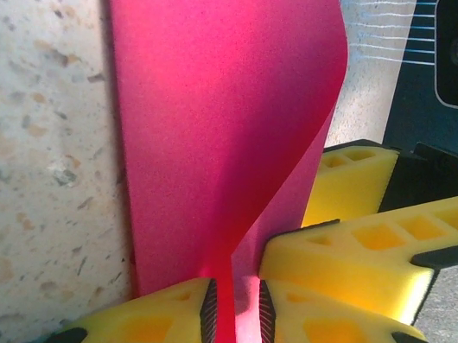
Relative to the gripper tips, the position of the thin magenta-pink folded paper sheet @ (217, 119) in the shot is higher.
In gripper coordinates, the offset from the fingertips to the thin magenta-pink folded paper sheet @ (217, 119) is 1 cm left, 4 cm up and 2 cm forward.
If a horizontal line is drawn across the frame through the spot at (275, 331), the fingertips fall above it.
